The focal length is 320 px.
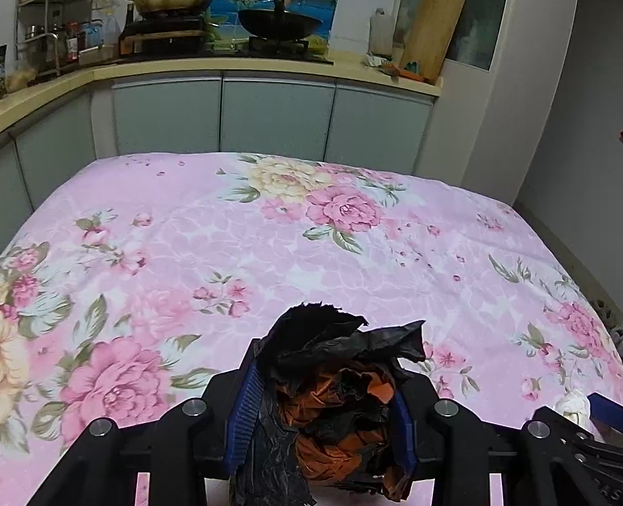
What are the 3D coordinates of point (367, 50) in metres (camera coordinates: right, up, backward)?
(0.271, 1.017, -1.350)

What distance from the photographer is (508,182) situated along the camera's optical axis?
98.4cm

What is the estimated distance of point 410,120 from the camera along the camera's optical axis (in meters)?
1.07

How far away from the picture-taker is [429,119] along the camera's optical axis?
42.20 inches

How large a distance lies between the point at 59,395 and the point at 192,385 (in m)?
0.09

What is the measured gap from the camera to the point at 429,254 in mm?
301

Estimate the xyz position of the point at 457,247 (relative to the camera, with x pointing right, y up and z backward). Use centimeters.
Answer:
(15.5, 0.7, -31.6)

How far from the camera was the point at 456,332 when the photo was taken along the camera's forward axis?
0.739 feet

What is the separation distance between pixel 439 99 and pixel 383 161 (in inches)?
12.84

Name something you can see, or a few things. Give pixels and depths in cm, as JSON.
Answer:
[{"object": "pink floral tablecloth", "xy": [162, 258], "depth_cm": 23.9}, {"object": "tissue", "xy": [574, 403], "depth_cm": 15.3}]

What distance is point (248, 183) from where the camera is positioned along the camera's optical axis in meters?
0.34

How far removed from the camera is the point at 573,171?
1586 millimetres

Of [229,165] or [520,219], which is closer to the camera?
[229,165]

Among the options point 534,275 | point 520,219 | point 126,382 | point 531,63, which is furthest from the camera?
point 531,63

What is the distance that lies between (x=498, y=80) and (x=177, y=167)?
913 mm

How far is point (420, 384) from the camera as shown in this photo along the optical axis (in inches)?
3.31

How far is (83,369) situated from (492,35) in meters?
1.15
